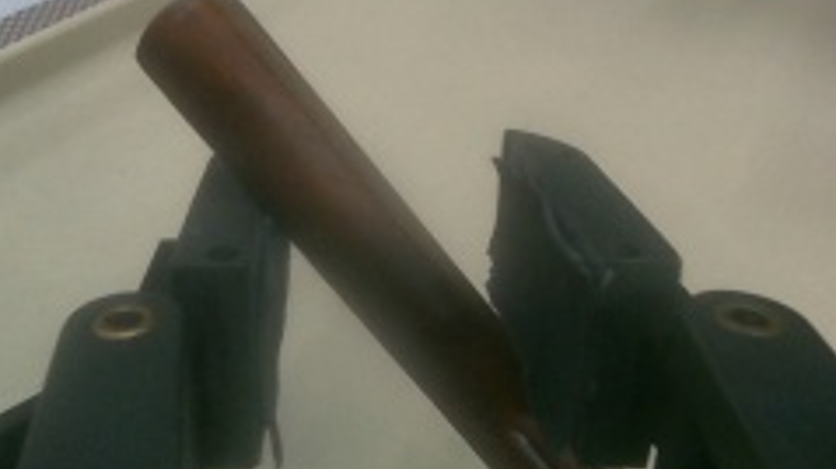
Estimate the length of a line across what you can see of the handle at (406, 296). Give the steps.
Physical span ≈ 1.1 cm
Opposite edges: (370, 327), (448, 263)
Span in pixels = √((448 − 370)² + (327 − 263)²) = 101 px
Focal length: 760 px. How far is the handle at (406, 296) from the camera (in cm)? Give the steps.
Distance = focal length × physical span ÷ span in pixels = 760 × 1.1 ÷ 101 = 8.3 cm
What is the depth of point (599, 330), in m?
0.072
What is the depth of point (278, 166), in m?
0.082
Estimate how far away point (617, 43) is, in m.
0.240
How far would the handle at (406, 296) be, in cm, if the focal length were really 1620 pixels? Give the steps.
Distance = focal length × physical span ÷ span in pixels = 1620 × 1.1 ÷ 101 = 17.6 cm
